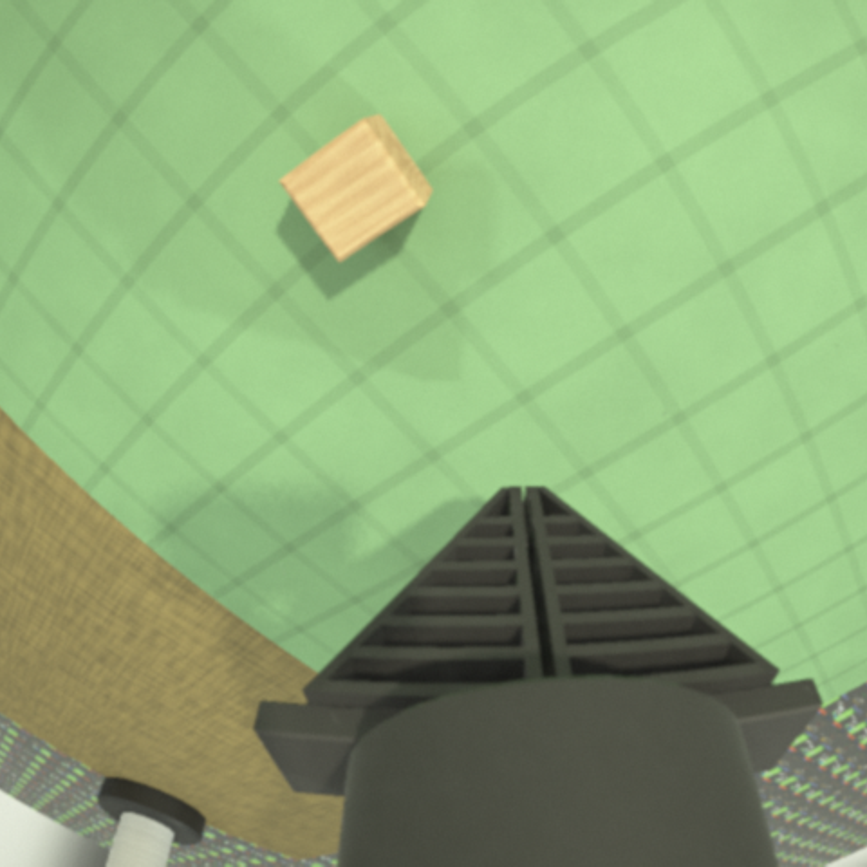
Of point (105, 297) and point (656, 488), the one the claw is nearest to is point (656, 488).
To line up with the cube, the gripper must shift left.
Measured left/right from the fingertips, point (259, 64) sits 6.0 centimetres to the left.
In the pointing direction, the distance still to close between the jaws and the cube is 1.6 centimetres.
